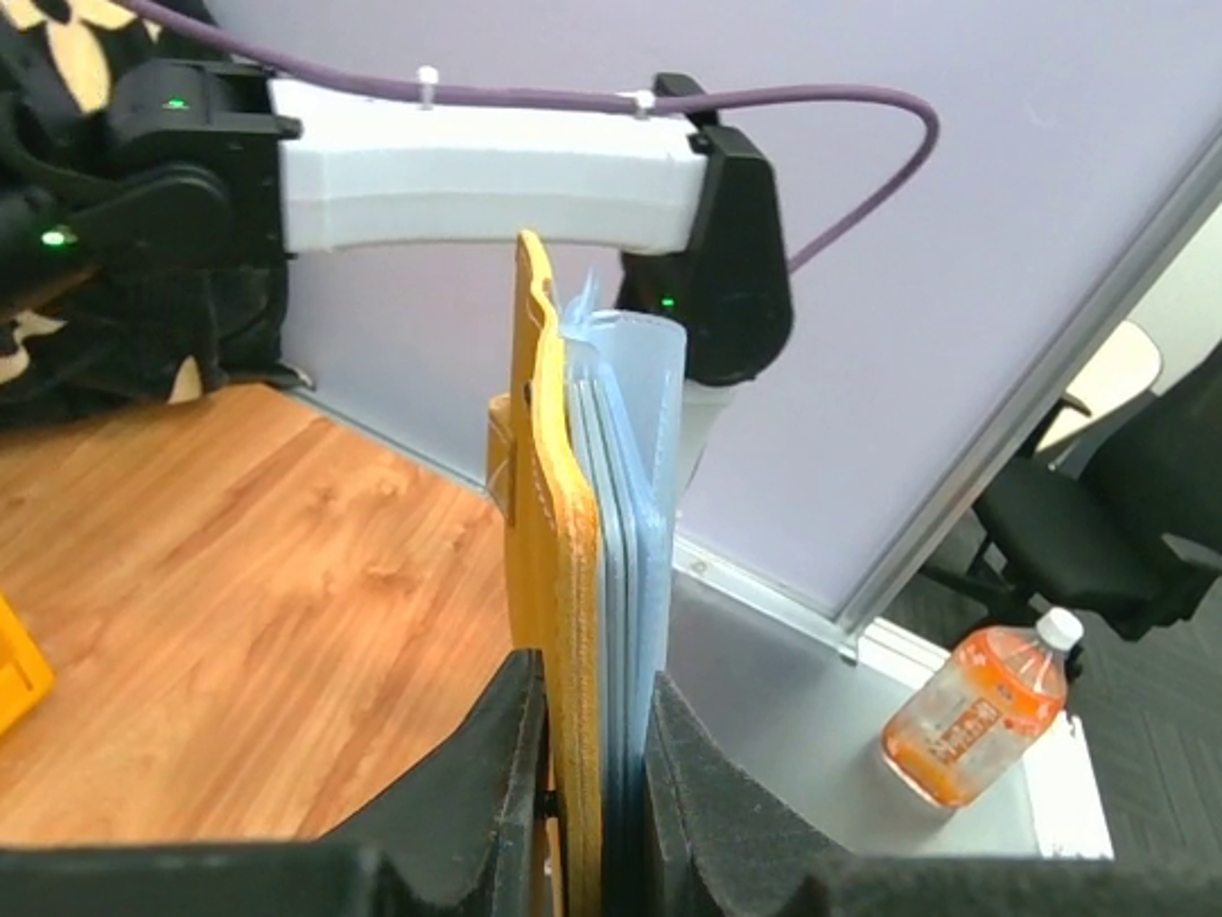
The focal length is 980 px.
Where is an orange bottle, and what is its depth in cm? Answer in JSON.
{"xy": [990, 701], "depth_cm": 79.2}
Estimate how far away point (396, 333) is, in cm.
95.1
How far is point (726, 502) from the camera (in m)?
0.98
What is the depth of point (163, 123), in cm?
34.6
